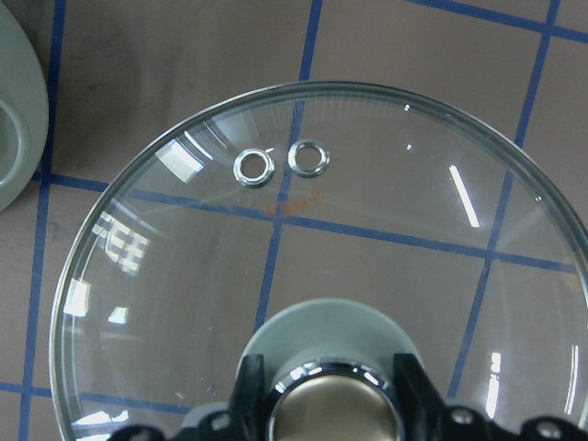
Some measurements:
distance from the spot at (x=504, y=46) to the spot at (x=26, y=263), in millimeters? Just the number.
536
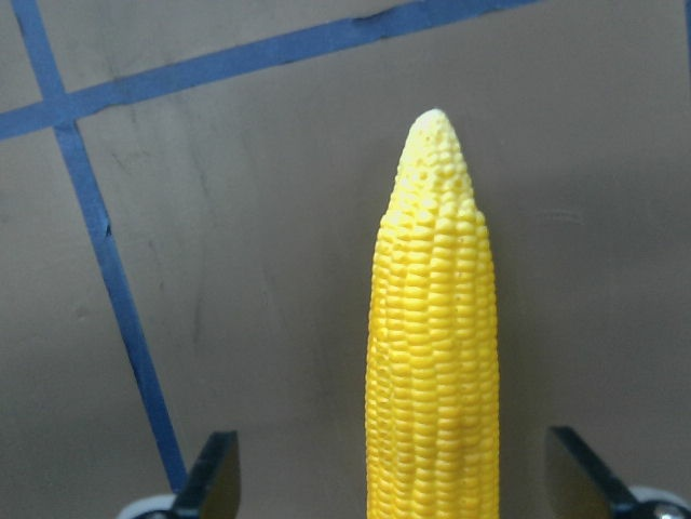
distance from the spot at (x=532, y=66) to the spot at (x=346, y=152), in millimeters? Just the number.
75
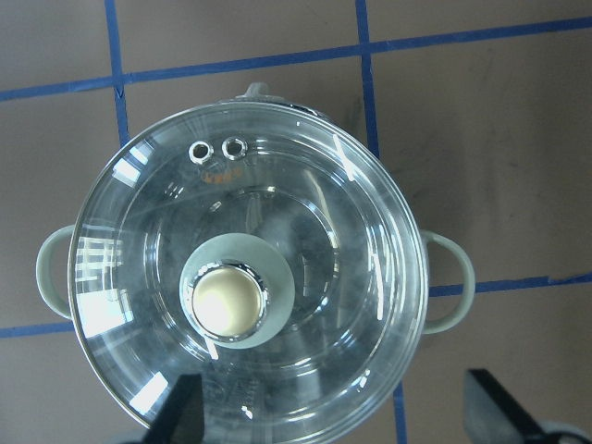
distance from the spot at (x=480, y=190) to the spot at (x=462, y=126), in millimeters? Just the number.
63
